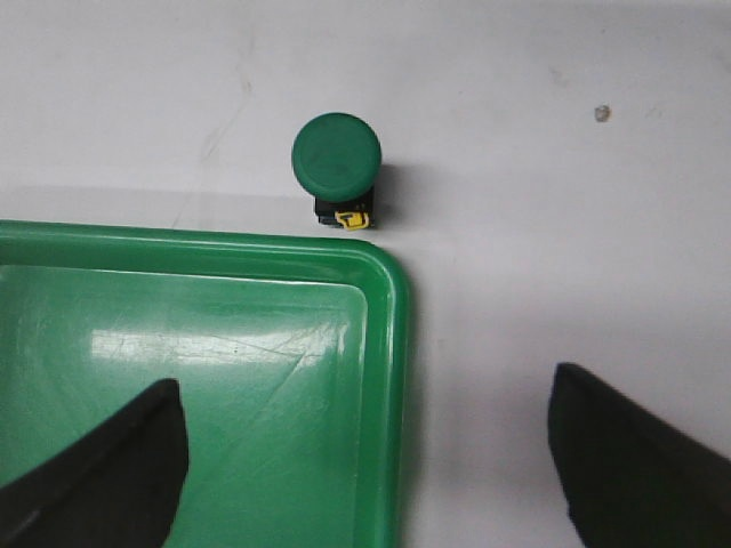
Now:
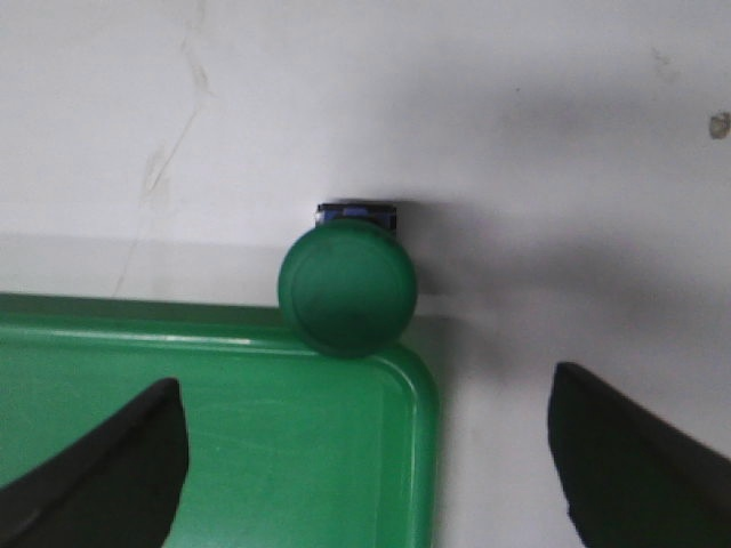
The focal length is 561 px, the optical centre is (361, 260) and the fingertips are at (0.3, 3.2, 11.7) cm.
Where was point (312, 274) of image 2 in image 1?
[313, 140]
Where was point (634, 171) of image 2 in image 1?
[546, 143]
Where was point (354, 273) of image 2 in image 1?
[341, 139]
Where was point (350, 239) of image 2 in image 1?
[338, 119]
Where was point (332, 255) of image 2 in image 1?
[327, 127]
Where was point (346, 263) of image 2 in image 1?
[336, 133]
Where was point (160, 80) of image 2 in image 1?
[219, 88]
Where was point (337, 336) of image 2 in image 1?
[329, 180]
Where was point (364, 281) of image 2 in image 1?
[348, 147]
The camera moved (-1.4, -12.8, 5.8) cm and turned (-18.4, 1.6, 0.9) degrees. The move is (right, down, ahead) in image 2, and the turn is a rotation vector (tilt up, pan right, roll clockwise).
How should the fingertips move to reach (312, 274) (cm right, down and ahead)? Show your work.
Match in image 1: (313, 140)
Lens distortion: small
Corrected for the turn = (313, 140) rotated by (18.4, -1.6, -0.9) degrees = (286, -70)
Disparity in y = -70 - 274 = -344 px
Pixels from centre = -70 - 260 = -330 px
Depth = (focal length * move down - pixels from centre * move ahead) / disparity = (561 * (-12.8) - (-330) * 5.8) / (-344) = (-7180.8 - (-1914)) / (-344) = -5266.8 / (-344) = 15.3 cm
Right of the camera = (x - centre x) * depth / focal length = (312 - 361) * 15.3 / 561 = -1.3 cm
Down from the camera = (y - centre y) * depth / focal length = (274 - 260) * 15.3 / 561 = 0.4 cm
Offset = (right, down, depth) - fingertips = (-1.3, 0.4, 15.3) - (0.3, 3.2, 11.7) = (-1.6, -2.8, 3.6) cm
If I closed now, would that point be between the fingertips? no
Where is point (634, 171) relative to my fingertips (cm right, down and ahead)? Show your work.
Match in image 1: (546, 143)
Lens distortion: small
Corrected for the turn = (546, 143) rotated by (18.4, -1.6, -0.9) degrees = (548, -67)
Disparity in y = -67 - 171 = -238 px
Pixels from centre = -67 - 260 = -327 px
Depth = (focal length * move down - pixels from centre * move ahead) / disparity = (561 * (-12.8) - (-327) * 5.8) / (-238) = (-7180.8 - (-1896.6)) / (-238) = -5284.2 / (-238) = 22.2 cm
Right of the camera = (x - centre x) * depth / focal length = (634 - 361) * 22.2 / 561 = 10.8 cm
Down from the camera = (y - centre y) * depth / focal length = (171 - 260) * 22.2 / 561 = -3.5 cm
Offset = (right, down, depth) - fingertips = (10.8, -3.5, 22.2) - (0.3, 3.2, 11.7) = (10.5, -6.7, 10.5) cm
If I closed now, would that point be between the fingertips? no
